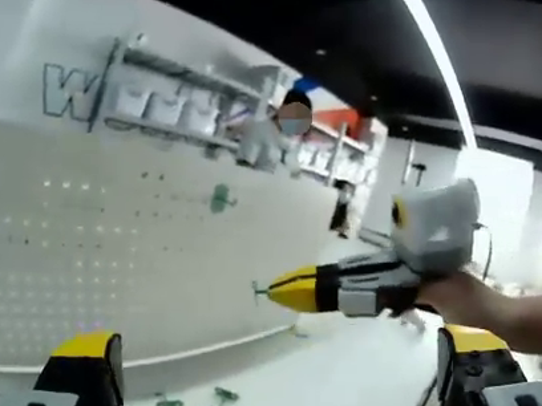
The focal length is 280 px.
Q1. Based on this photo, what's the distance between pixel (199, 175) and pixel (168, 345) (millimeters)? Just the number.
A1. 310

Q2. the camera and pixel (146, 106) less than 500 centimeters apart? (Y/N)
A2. Y.

